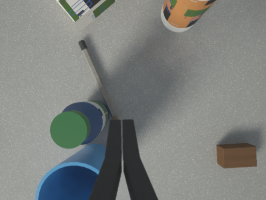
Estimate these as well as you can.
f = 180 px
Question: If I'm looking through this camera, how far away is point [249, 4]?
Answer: 25.0 centimetres.

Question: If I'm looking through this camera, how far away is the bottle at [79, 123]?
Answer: 13.9 centimetres.

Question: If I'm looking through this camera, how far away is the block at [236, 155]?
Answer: 23.6 centimetres.

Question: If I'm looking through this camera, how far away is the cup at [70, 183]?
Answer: 20.6 centimetres.

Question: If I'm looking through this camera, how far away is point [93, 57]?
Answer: 24.5 centimetres.

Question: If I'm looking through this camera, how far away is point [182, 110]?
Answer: 25.1 centimetres.

